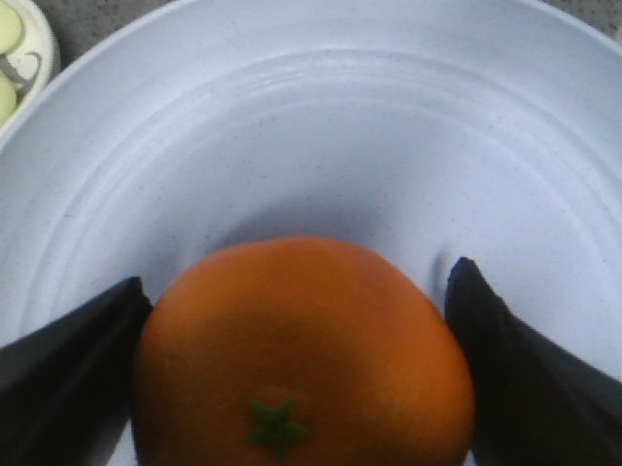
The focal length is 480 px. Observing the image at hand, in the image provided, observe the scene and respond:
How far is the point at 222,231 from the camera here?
0.150 m

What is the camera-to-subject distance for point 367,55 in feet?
0.498

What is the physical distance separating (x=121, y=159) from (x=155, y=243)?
28 millimetres

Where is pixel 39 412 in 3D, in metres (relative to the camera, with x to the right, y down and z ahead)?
(-0.039, 0.029, 0.070)

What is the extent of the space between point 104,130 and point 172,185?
0.025 meters

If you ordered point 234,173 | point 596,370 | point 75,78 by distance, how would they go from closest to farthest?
point 596,370
point 75,78
point 234,173

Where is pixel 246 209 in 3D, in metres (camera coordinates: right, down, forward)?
(-0.021, -0.001, 0.152)

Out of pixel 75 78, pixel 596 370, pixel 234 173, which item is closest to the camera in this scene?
pixel 596 370

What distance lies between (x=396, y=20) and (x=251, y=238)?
0.080m

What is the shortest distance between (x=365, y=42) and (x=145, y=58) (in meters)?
0.067

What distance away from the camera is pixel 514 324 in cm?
8.6

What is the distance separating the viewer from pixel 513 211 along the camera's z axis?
0.146m

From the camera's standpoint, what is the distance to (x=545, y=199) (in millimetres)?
146

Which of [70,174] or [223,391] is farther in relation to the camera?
[70,174]

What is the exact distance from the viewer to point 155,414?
0.081 meters

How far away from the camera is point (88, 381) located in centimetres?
8.0

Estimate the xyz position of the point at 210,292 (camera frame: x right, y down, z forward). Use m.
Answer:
(-0.018, 0.015, 0.087)

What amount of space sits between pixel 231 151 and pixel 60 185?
0.051m

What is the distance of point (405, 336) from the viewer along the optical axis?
0.084m

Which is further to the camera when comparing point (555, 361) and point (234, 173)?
point (234, 173)

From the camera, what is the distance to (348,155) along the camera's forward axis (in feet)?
0.505
